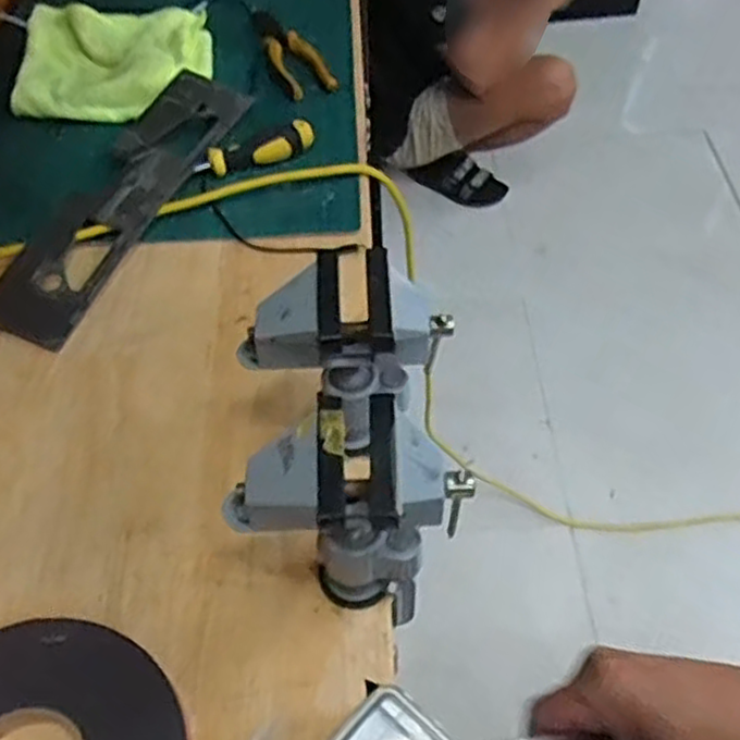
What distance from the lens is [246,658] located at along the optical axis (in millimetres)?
504

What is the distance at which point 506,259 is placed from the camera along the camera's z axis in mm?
1916

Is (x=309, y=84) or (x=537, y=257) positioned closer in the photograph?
(x=309, y=84)

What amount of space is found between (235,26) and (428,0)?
84.0 centimetres

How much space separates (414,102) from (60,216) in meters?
1.27

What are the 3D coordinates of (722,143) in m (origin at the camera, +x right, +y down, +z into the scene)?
(1.107, -0.713, 2.512)

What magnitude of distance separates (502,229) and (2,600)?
68.53 inches

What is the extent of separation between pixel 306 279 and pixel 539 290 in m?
1.38

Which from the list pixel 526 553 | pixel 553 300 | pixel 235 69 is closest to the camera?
pixel 235 69

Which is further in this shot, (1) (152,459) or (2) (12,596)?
(1) (152,459)

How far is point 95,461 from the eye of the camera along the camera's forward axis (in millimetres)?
606

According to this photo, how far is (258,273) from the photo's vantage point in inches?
28.80

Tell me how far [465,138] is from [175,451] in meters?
1.53

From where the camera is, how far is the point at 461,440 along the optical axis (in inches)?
62.31

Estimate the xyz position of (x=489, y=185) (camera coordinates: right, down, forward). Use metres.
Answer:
(0.323, -0.499, 2.149)

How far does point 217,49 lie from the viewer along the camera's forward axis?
0.94 meters

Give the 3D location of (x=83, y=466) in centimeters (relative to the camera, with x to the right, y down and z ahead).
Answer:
(-22.2, 7.4, 60.3)

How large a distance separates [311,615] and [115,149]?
0.55 metres

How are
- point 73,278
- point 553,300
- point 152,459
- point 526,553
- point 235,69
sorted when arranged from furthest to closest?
point 553,300, point 526,553, point 235,69, point 73,278, point 152,459

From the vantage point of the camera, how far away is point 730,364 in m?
1.75

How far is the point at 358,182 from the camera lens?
2.650ft

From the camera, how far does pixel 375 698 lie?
1.587 feet
